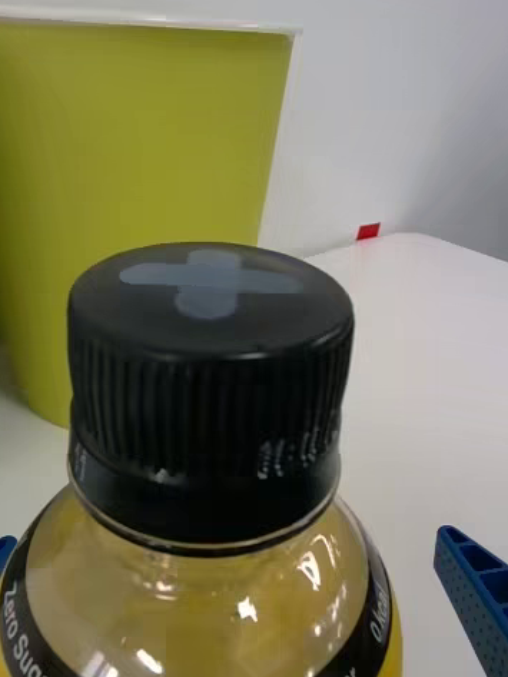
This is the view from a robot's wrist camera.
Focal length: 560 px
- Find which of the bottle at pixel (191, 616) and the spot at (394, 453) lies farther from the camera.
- The spot at (394, 453)
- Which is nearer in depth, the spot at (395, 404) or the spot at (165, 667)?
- The spot at (165, 667)
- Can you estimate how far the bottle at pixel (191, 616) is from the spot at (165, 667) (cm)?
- 0.9 cm
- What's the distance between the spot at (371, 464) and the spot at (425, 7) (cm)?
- 52.2 cm
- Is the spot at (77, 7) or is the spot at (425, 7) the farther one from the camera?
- The spot at (425, 7)
